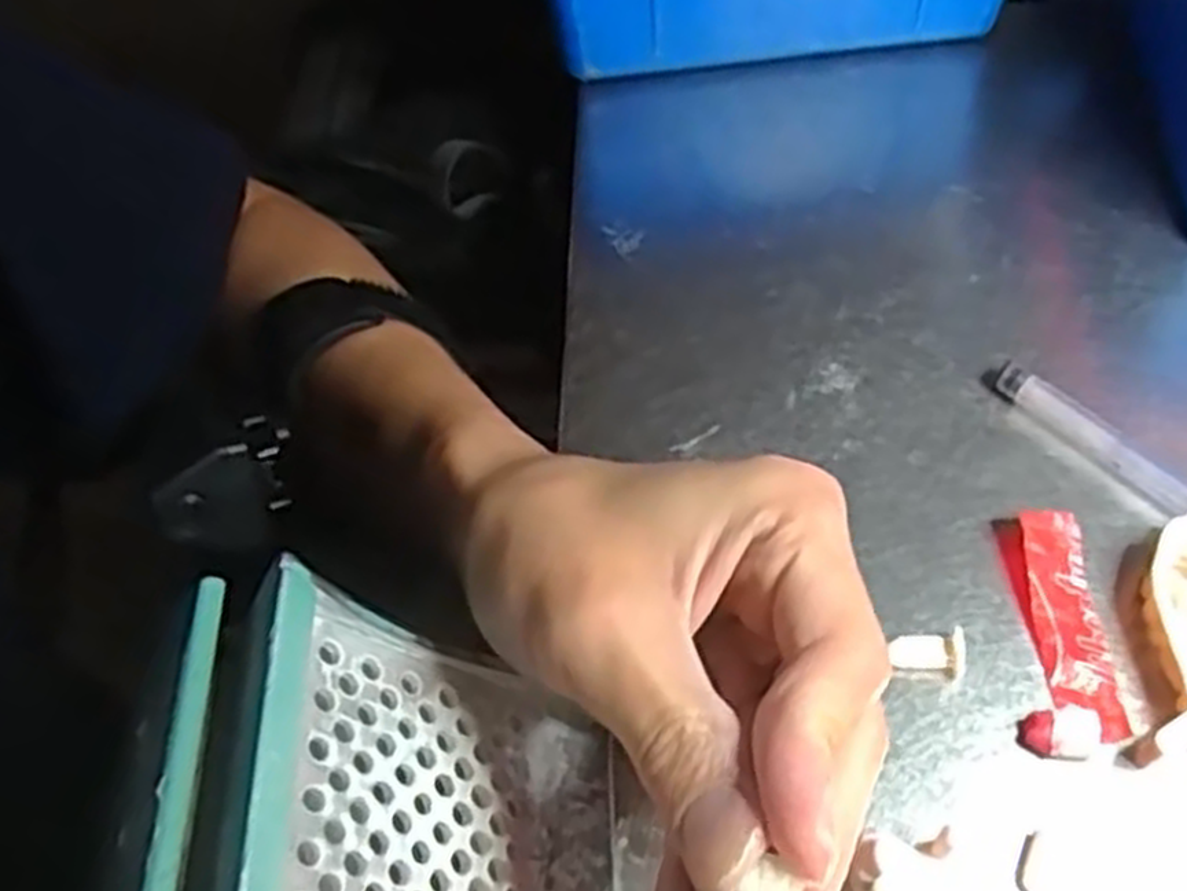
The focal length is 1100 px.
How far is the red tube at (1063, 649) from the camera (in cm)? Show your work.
Endpoints: (1049, 510), (1077, 756)
Real size ≈ 6.1 cm
Size in pixels = √((1077 - 1049)² + (756 - 510)²) = 248 px
Distance from the camera = focal length × real size / size in pixels = 1100 × 6.1 / 248 = 27.1 cm
